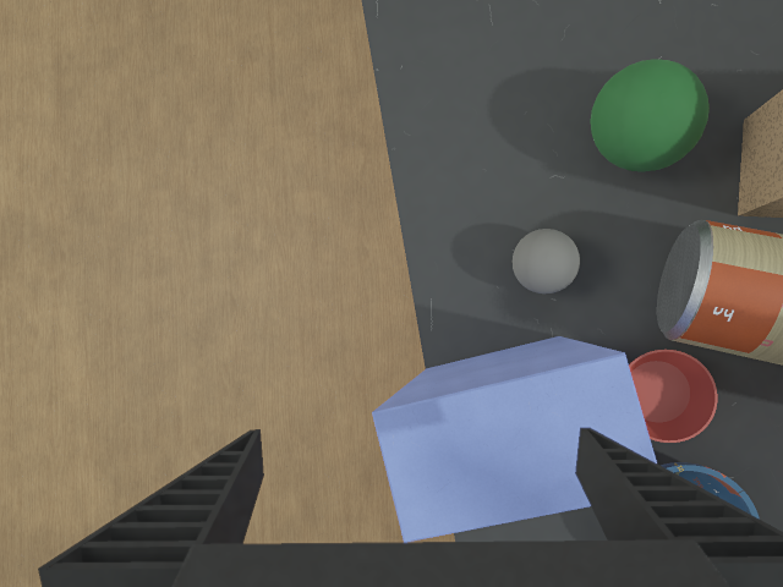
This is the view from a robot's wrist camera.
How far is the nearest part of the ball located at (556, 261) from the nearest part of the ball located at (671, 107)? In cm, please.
5.3 centimeters
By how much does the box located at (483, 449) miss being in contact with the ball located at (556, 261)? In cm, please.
2.9 centimeters
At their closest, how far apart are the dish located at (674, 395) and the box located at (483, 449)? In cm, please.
2.2 centimeters
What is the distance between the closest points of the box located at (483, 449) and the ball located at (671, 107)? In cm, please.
11.4 centimeters
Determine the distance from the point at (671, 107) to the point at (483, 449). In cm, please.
23.1 centimeters
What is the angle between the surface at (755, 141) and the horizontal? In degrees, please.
90 degrees
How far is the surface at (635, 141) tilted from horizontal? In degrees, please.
50 degrees
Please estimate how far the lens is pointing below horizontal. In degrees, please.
80 degrees
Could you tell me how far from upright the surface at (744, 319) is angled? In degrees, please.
59 degrees
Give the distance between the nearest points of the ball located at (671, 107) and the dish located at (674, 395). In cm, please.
11.2 centimeters
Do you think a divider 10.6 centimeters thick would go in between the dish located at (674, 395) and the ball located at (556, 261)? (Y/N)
N
